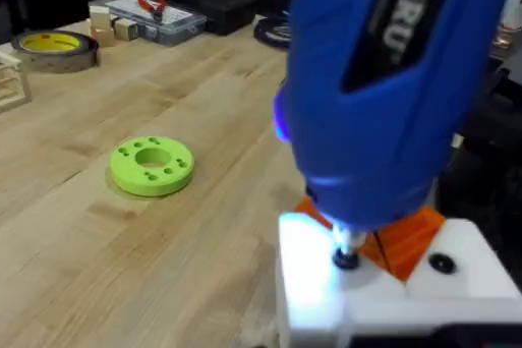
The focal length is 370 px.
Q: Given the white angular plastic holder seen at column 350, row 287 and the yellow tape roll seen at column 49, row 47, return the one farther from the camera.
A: yellow tape roll
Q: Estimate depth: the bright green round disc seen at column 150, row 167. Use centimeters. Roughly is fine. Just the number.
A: 42
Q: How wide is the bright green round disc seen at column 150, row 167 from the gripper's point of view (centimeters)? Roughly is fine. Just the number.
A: 9
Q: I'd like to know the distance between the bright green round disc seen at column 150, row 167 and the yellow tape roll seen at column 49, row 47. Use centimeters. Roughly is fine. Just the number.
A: 33
